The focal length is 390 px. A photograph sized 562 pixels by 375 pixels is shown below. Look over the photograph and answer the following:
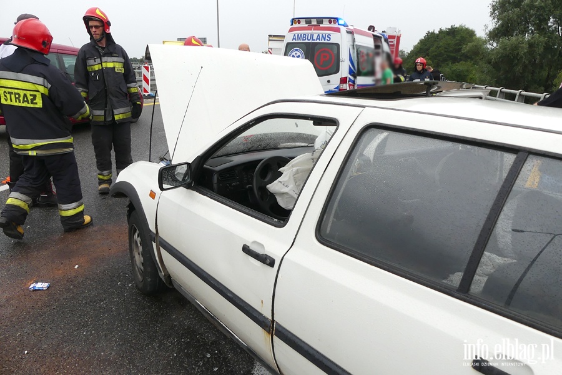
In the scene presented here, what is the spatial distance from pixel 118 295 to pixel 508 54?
21554mm

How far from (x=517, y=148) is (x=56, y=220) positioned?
14.0 ft

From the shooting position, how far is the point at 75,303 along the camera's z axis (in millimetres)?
2721

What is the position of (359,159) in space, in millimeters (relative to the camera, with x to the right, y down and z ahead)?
(290, -105, 1434)

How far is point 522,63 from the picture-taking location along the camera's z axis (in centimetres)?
1898

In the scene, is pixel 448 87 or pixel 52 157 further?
pixel 52 157

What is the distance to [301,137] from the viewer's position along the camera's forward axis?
271cm

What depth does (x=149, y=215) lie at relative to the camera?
7.98 ft

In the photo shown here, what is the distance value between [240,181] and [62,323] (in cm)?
150

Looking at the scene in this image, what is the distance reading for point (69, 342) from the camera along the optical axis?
2.36 meters

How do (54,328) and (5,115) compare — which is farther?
(5,115)

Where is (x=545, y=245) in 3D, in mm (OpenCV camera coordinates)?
(694, 153, 1017)

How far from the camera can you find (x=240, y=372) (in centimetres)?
214

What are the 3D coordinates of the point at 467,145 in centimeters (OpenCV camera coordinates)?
(58, -13, 120)

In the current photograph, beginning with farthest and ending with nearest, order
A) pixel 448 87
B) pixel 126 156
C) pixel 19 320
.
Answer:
pixel 126 156, pixel 19 320, pixel 448 87

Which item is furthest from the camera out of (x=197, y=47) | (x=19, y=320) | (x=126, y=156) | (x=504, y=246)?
(x=126, y=156)

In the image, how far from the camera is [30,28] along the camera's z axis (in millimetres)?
3346

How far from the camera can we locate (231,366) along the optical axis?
2.18 meters

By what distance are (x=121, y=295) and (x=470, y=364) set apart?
2.47 meters

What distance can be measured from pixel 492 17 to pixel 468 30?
265 cm

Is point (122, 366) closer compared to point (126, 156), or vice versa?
point (122, 366)

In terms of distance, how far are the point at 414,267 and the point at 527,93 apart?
6.70m

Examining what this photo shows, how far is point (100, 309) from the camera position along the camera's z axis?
8.74ft
